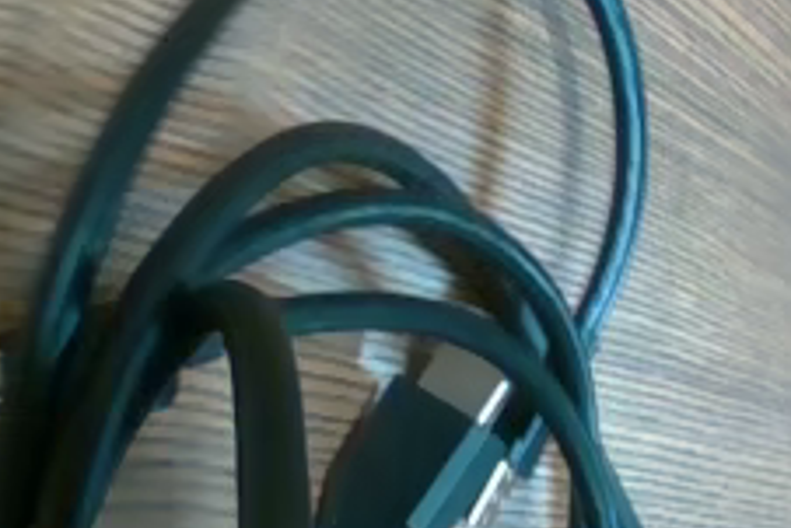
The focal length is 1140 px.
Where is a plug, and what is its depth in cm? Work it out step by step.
Pixel: (414, 473)
Opposite edges: (357, 425), (456, 524)
Size in pixels = √((456 − 357)² + (524 − 425)²) = 140 px
True size ≈ 2.3 cm
Depth = focal length × true size / size in pixels = 1140 × 2.3 / 140 = 18.7 cm
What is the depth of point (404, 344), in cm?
19.2
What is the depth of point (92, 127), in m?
0.147
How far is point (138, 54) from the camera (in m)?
0.150
